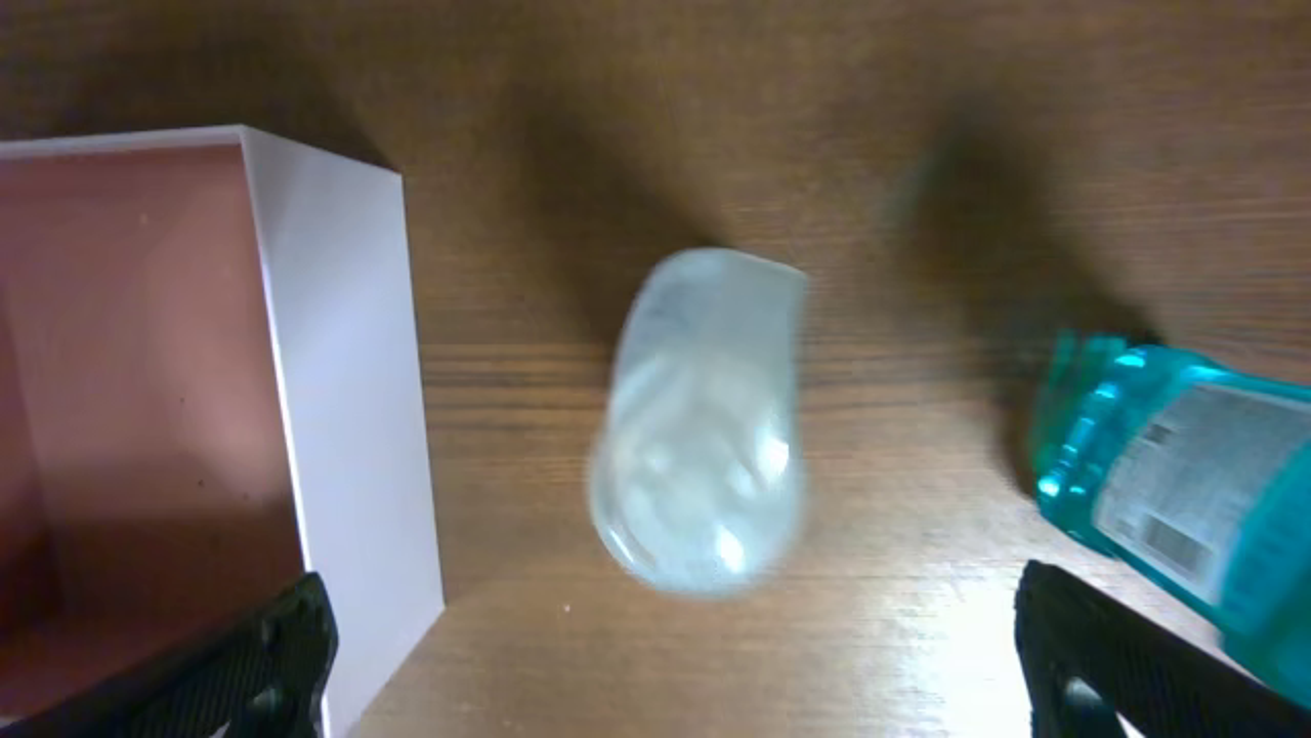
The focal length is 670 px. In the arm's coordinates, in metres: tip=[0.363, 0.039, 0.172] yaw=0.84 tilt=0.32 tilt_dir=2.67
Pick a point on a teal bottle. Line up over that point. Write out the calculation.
Teal bottle: pixel (1176, 503)
Spot straight below the gripper: (670, 497)
Offset right in the image ≈ 0.144 m
Offset up in the image ≈ -0.015 m
Image right, in the arm's axes = (cos(yaw), sin(yaw)) = (cos(0.84), sin(0.84)) = (0.667, 0.745)
Image up, in the arm's axes = (-sin(yaw), cos(yaw)) = (-0.745, 0.667)
Move = offset right × image right + offset up × image up = 0.144 × (0.667, 0.745) + (-0.015) × (-0.745, 0.667) = (0.107, 0.097) m
Target = tip + move = (0.363, 0.039) + (0.107, 0.097) = (0.470, 0.136) m
Length of the move = √(0.107² + 0.097²) = 0.144 m
Lined up already (within 0.02 m)? 0.144 ≥ 0.02, so no
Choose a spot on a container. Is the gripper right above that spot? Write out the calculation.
Container: pixel (336, 370)
Spot straight below the gripper: (670, 497)
Offset right in the image ≈ -0.114 m
Offset up in the image ≈ 0.019 m
Image right, in the arm's axes = (cos(yaw), sin(yaw)) = (cos(0.84), sin(0.84)) = (0.667, 0.745)
Image up, in the arm's axes = (-sin(yaw), cos(yaw)) = (-0.745, 0.667)
Move = offset right × image right + offset up × image up = -0.114 × (0.667, 0.745) + 0.019 × (-0.745, 0.667) = (-0.090, -0.072) m
Target = tip + move = (0.363, 0.039) + (-0.090, -0.072) = (0.273, -0.033) m
Length of the move = √((-0.090)² + (-0.072)²) = 0.115 m
Lined up (within 0.02 m)? 0.115 ≥ 0.02, so no
